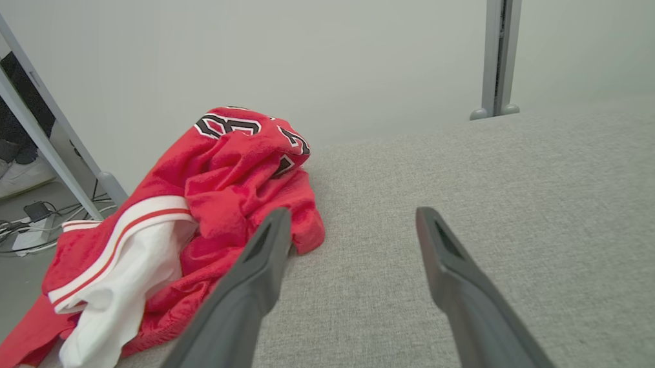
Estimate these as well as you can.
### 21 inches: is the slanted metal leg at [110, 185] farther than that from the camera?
yep

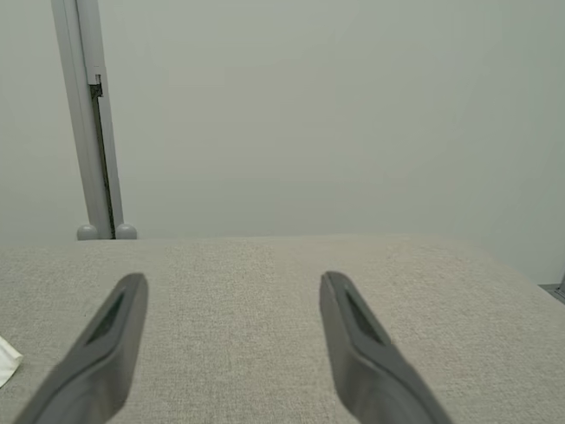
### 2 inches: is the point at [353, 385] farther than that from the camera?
yep

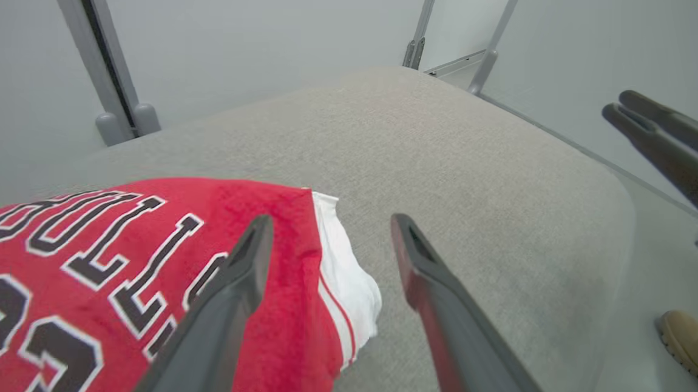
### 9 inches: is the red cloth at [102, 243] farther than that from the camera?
nope

